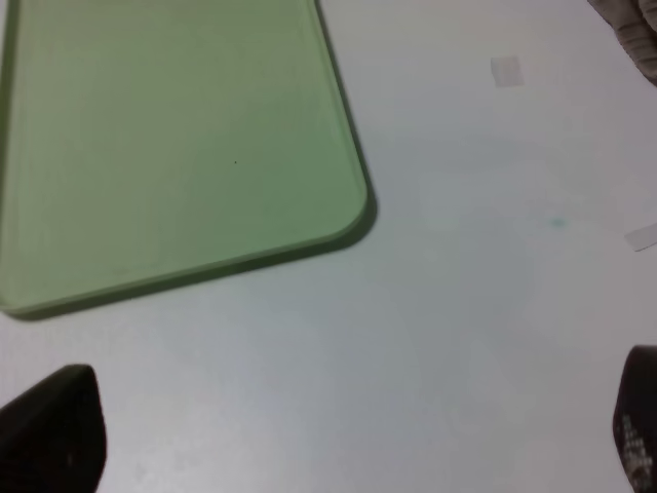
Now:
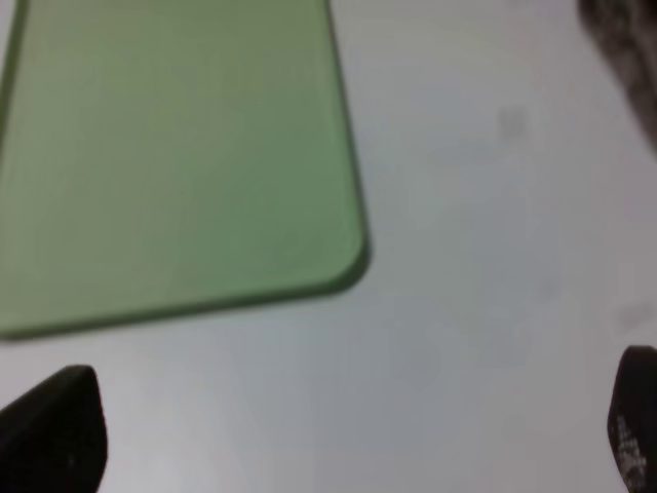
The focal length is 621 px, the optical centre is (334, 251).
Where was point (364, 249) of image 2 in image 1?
[370, 204]
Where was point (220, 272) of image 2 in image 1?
[229, 237]
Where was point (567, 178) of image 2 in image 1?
[566, 119]
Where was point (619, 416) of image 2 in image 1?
on the gripper
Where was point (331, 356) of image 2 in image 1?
[343, 309]
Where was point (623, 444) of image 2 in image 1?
on the gripper
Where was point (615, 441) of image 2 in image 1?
on the gripper
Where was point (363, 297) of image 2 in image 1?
[371, 250]
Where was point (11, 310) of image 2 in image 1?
[31, 288]
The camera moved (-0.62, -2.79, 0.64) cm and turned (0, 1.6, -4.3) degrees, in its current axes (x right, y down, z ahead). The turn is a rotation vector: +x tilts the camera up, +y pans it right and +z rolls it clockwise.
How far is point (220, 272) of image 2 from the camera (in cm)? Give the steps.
Same point in image 1: (229, 237)
Lens distortion: small
With the camera's turn undone = (229, 237) rotated by (0, -1.6, 4.3) degrees = (212, 228)
Shift in y = 228 − 272 = -44 px
Pixels from centre = 228 − 251 = -23 px
Depth = (focal length × move down − pixels from centre × move ahead) / shift = (621 × (-2.79) − (-23) × 0.64) / (-44) = (-1732.59 − (-14.72)) / (-44) = -1717.87 / (-44) = 39.0 cm
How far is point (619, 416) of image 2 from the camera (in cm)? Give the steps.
Same point in image 1: it moves with the camera, so can't triangulate
Depth by eye ≈ 12.0 cm
